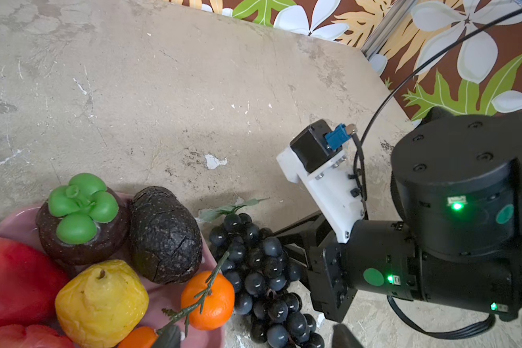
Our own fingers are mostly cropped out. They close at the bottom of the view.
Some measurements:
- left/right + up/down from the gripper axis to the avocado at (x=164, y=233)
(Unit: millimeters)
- Left 70 mm / down 31 mm
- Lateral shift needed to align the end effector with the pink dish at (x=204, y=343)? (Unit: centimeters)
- Left 4.5 cm
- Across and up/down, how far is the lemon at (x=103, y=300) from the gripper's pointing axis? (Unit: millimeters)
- Left 96 mm / down 45 mm
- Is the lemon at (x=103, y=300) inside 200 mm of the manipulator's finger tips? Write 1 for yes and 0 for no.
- 1
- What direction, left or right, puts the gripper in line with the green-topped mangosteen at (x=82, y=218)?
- Left
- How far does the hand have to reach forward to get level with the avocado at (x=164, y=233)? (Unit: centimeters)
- 10.5 cm
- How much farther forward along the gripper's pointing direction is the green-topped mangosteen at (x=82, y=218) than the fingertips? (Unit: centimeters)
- 9.2 cm
